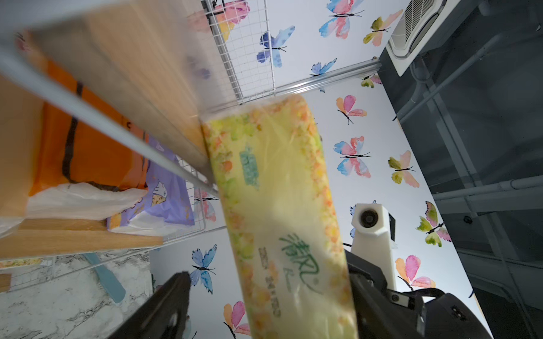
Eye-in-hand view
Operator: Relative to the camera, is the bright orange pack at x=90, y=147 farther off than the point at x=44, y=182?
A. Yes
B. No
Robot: A
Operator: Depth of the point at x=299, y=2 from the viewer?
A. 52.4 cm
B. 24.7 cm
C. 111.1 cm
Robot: A
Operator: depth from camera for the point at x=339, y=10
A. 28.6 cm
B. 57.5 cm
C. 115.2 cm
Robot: B
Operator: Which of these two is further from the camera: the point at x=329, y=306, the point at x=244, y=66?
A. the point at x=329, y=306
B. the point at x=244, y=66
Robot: B
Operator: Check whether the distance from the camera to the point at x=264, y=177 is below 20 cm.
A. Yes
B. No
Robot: A
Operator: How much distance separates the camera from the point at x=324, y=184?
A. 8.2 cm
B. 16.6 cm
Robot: A
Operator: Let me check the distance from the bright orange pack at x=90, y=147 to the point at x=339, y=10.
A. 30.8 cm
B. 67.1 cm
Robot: B
